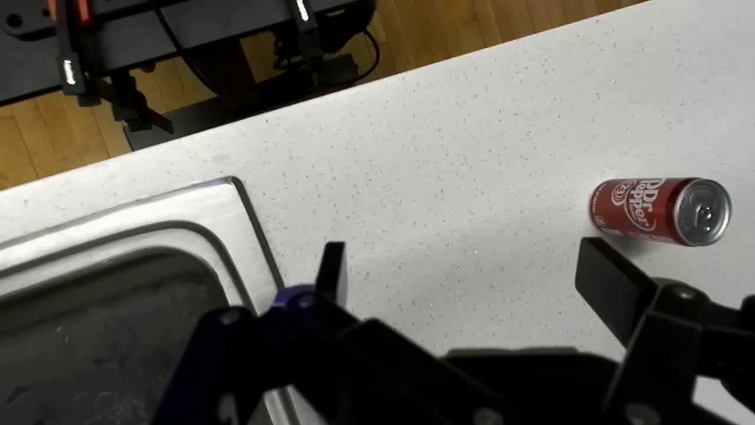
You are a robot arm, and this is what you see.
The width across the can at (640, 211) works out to 5.6 cm.
